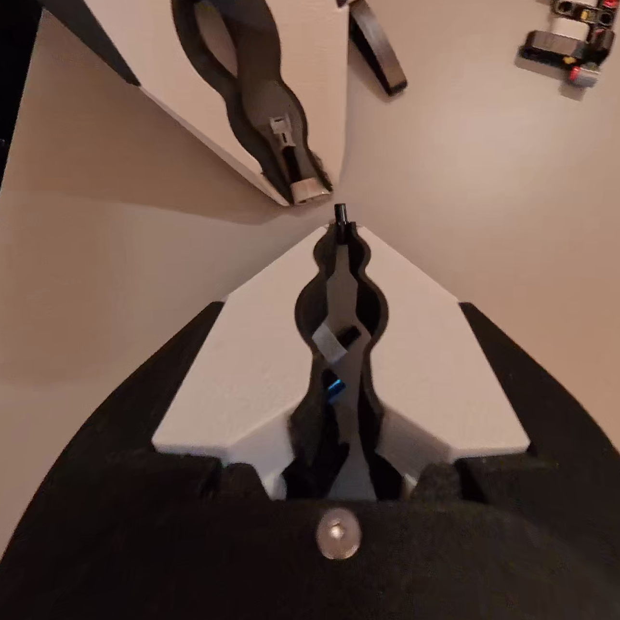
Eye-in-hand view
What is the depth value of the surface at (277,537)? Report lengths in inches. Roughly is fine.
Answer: 2 inches.
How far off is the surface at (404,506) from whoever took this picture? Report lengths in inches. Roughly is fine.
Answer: 2 inches.
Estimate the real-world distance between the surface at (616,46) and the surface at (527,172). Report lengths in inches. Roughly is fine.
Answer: 3 inches.
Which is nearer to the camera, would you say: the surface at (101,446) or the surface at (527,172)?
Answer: The surface at (101,446).
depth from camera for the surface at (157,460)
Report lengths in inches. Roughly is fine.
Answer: 3 inches.
